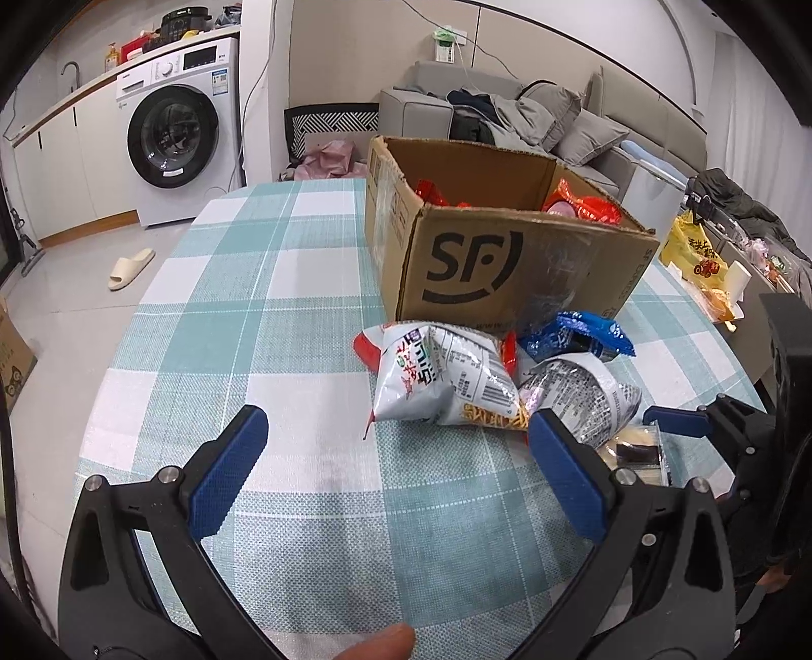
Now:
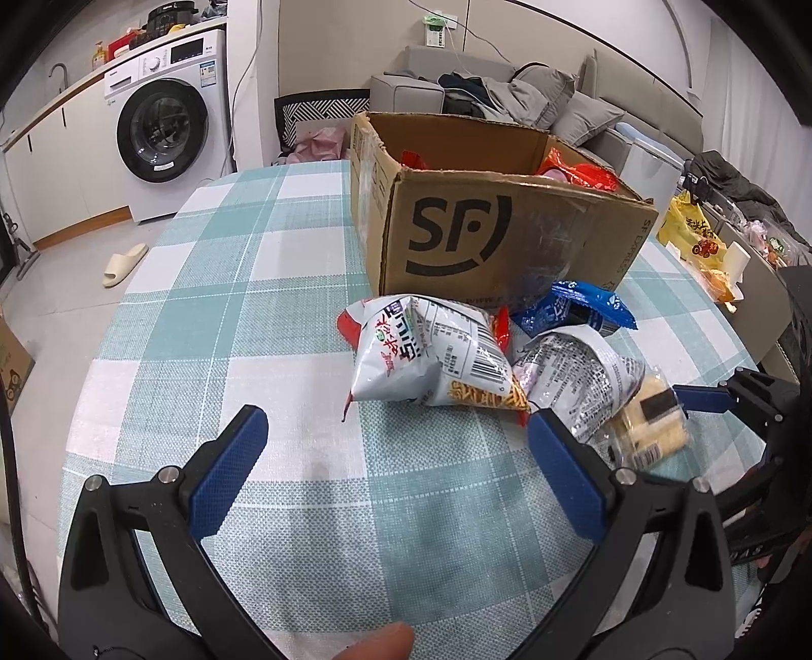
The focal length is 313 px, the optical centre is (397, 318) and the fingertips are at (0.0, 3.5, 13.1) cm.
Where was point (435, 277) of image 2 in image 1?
[449, 304]
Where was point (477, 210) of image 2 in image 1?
[491, 244]
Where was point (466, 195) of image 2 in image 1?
[481, 231]
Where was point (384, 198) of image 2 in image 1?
[405, 230]
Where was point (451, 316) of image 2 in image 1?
[465, 344]
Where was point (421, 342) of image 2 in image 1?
[436, 368]
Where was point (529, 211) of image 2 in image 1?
[538, 245]
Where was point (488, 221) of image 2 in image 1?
[500, 254]
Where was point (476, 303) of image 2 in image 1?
[485, 328]
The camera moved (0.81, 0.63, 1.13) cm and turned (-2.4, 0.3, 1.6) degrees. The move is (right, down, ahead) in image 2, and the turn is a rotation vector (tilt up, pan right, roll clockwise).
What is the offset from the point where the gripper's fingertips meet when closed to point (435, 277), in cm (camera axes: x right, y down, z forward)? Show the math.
In image 1: (449, 304)
Lens distortion: small
Corrected for the turn = (449, 304) rotated by (2.4, -0.3, -1.6) degrees = (447, 289)
Shift in x = 447 - 435 = 12 px
Pixels from centre = 447 - 397 = 50 px
Depth = (focal length * move right - pixels from centre * move ahead) / shift = (313 * 0.81 - 50 * 1.13) / 12 = (253.53 - 56.5) / 12 = 197.03 / 12 = 16.4 cm
Right of the camera = (x - centre x) * depth / focal length = (435 - 397) * 16.4 / 313 = 2.0 cm
Down from the camera = (y - centre y) * depth / focal length = (277 - 318) * 16.4 / 313 = -2.1 cm
Offset = (right, down, depth) - fingertips = (2.0, -2.1, 16.4) - (0.0, 3.5, 13.1) = (2.0, -5.6, 3.3) cm
Would the fingertips close on that exact spot? no
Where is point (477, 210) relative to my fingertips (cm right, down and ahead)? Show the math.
In image 1: (491, 244)
Lens distortion: too large to triangulate
Estimated depth ~ 14.4 cm
Right of the camera ~ 3.9 cm
Down from the camera ~ -5.3 cm
Offset = (right, down, depth) - fingertips = (3.9, -5.3, 14.4) - (0.0, 3.5, 13.1) = (3.9, -8.8, 1.3) cm
Would the fingertips close on that exact spot? no
